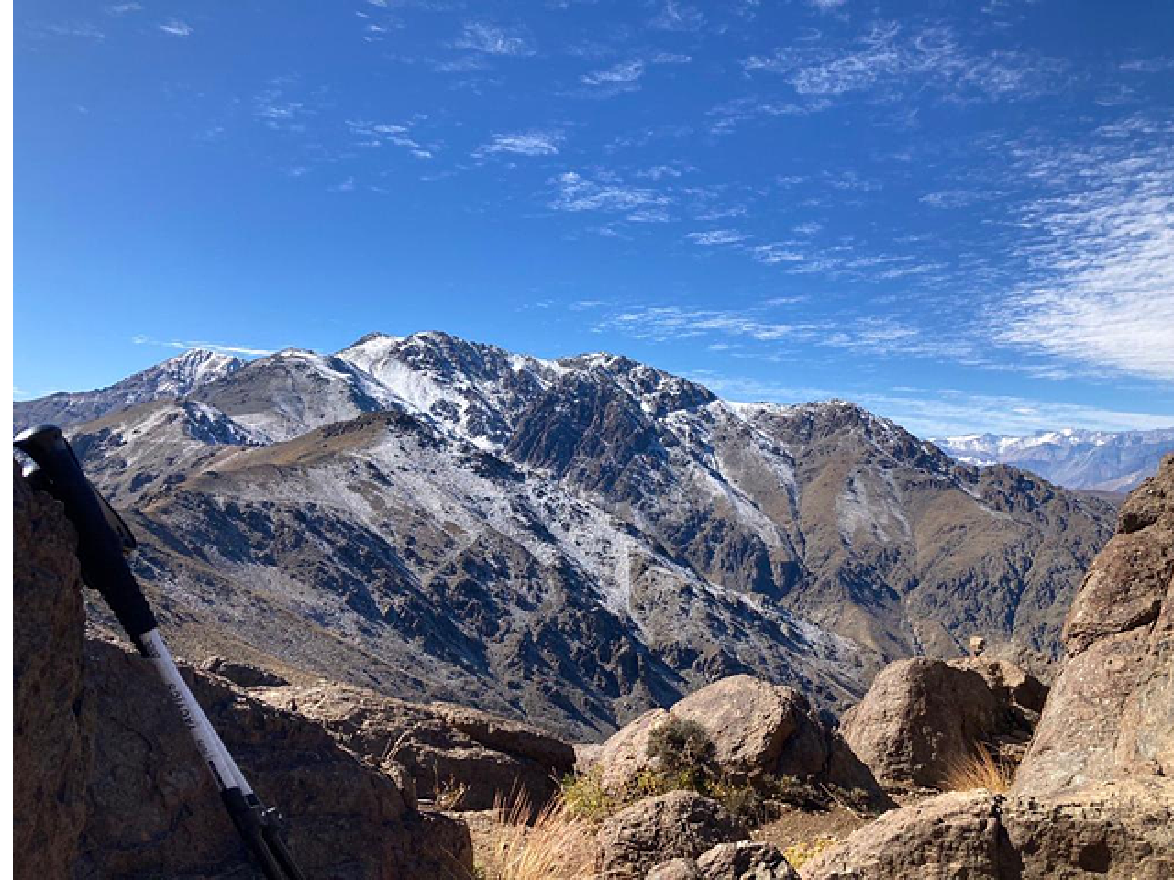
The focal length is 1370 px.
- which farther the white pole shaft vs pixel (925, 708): Pixel (925, 708).
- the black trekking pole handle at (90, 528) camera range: 1.95 m.
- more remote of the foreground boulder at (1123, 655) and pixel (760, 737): Pixel (760, 737).
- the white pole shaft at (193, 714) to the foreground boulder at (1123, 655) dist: 2.72 m.
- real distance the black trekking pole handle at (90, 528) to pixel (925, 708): 3.76 m.
